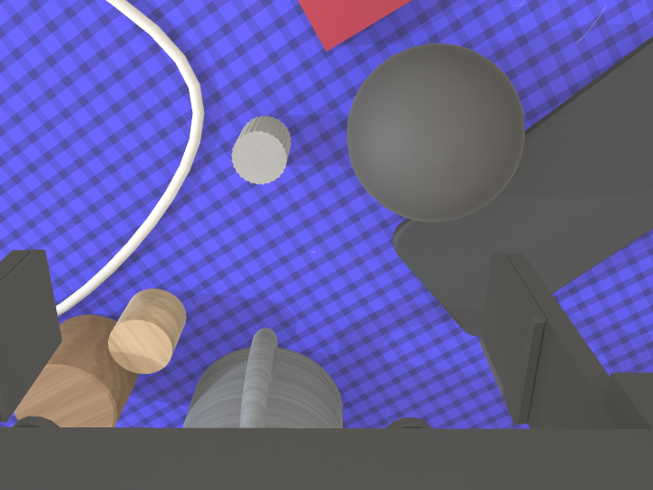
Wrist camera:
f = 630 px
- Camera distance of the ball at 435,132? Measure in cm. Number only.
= 20.8
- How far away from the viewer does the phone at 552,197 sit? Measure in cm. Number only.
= 27.7
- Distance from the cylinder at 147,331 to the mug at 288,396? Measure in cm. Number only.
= 7.1
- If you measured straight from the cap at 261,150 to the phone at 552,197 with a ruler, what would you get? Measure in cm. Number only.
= 12.9
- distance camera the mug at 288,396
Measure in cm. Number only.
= 28.9
